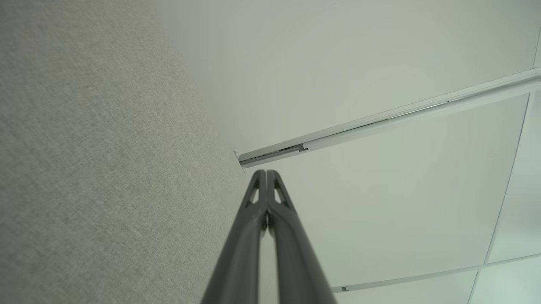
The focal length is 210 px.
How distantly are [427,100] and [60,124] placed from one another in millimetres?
891

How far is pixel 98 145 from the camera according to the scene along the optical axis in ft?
0.512

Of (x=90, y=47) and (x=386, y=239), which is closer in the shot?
(x=90, y=47)

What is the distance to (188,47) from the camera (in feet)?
2.147

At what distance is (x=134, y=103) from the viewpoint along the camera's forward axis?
0.673ft

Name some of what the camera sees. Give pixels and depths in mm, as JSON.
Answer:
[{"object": "white rail", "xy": [380, 122], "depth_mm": 745}]

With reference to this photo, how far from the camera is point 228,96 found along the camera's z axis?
728 millimetres

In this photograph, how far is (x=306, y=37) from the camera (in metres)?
0.622

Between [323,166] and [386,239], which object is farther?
[386,239]

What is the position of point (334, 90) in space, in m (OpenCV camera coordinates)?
(0.216, -0.242, 0.696)

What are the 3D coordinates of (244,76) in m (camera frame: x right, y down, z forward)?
(-0.088, -0.287, 0.691)

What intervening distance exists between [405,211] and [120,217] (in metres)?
1.094

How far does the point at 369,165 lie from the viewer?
0.830m

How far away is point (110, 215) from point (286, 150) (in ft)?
2.339

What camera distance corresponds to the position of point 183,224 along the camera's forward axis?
21.9 cm

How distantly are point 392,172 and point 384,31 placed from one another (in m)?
0.523

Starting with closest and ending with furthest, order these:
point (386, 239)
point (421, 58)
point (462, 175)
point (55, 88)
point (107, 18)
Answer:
point (55, 88), point (107, 18), point (421, 58), point (462, 175), point (386, 239)

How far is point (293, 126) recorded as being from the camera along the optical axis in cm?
77.1
